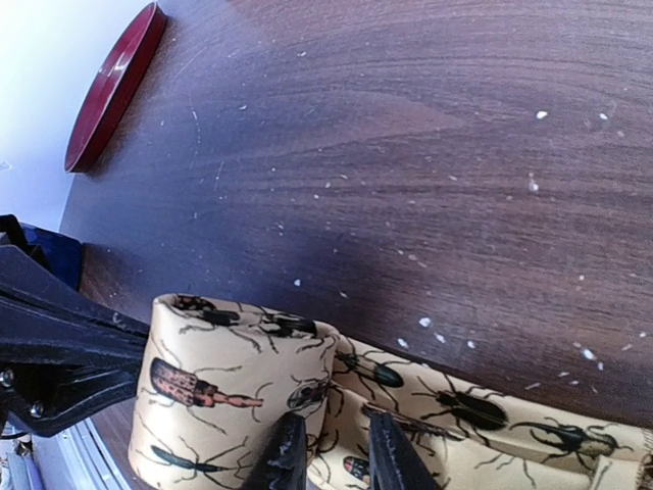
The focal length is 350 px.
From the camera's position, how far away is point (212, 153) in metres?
0.199

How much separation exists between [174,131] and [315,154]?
0.520 feet

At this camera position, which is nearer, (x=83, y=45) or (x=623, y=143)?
(x=623, y=143)

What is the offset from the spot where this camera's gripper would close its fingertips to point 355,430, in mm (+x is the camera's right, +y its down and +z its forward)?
(6, 5, 7)

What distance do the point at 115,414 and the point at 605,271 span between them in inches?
12.26

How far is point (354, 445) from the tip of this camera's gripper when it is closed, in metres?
0.013

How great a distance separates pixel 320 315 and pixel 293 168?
0.221ft

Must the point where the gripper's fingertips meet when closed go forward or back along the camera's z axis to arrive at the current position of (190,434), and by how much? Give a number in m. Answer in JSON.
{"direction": "back", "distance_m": 0.021}

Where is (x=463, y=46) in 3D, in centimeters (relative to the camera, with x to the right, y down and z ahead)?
(5.3, -7.8, 11.6)

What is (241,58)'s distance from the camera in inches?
8.36

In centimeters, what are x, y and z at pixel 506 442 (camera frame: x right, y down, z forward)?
(4.8, 5.4, 7.5)

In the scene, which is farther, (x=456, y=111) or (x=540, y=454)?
(x=456, y=111)

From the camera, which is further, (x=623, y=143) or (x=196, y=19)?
(x=196, y=19)

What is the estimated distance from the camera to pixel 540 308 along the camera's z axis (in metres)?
0.085

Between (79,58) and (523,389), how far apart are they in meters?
0.767

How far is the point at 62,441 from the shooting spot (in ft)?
0.978

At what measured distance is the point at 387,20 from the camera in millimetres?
143

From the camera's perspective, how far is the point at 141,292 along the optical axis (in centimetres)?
21.7

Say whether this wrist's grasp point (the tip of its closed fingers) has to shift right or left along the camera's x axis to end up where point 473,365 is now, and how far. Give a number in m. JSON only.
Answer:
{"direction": "right", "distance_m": 0.040}

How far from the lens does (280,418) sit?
8.3 cm

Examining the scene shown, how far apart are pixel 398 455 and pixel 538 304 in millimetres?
56

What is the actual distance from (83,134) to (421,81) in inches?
24.00

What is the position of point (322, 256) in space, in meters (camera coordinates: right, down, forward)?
(-0.003, 0.005, 0.133)

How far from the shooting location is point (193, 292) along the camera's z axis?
178 millimetres

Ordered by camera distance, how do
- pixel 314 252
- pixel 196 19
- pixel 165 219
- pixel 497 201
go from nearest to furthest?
pixel 497 201
pixel 314 252
pixel 165 219
pixel 196 19

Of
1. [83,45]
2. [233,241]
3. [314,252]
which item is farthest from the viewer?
[83,45]

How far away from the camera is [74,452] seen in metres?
0.266
